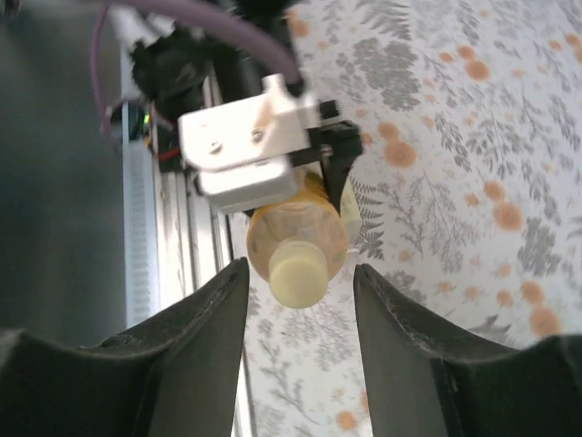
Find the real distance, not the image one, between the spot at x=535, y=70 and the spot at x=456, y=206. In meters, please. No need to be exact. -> about 0.31 meters
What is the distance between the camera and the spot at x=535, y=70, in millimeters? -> about 643 millimeters
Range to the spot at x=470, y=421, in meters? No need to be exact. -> about 0.05 meters
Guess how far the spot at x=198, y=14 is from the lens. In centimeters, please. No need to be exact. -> about 12 centimeters
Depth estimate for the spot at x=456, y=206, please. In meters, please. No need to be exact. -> about 0.54 meters
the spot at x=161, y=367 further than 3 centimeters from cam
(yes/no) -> yes
